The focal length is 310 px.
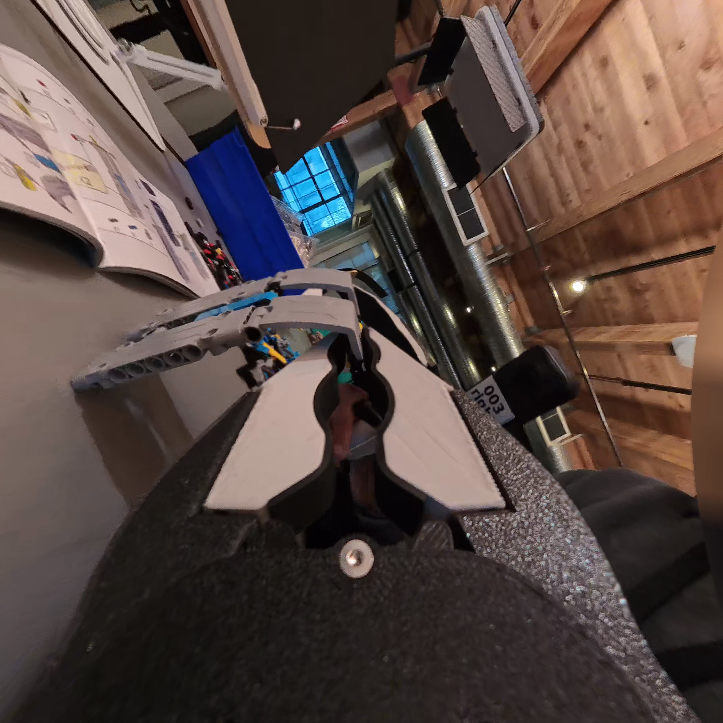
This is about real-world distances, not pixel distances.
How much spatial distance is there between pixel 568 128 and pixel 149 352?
3830mm

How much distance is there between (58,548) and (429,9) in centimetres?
520.1

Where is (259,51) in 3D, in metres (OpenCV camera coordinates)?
(-0.114, -0.350, 0.343)

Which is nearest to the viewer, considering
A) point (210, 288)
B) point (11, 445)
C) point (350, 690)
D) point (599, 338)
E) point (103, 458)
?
point (350, 690)

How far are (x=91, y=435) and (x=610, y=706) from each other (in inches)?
6.12

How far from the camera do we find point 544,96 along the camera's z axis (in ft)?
9.14

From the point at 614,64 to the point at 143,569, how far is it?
3.57 m

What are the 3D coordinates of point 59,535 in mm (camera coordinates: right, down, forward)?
(-90, 52, 92)

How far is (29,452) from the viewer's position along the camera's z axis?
9.4cm

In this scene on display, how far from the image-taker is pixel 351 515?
0.25 metres

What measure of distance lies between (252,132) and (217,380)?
37.2 cm

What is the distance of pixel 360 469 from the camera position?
0.763 ft

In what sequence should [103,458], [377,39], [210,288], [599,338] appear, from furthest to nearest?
1. [599,338]
2. [377,39]
3. [210,288]
4. [103,458]

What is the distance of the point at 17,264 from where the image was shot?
0.12m

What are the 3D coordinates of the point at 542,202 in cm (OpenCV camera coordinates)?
(195.8, -172.1, 331.1)

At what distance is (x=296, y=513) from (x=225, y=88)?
0.50 m

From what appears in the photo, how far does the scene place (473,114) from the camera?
759 millimetres

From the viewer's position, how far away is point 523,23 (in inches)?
104.50

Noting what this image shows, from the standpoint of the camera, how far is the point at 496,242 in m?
4.19

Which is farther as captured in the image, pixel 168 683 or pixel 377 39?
pixel 377 39

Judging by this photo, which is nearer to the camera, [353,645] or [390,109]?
[353,645]

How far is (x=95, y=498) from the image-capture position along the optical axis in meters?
0.11

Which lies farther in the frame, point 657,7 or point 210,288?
point 657,7
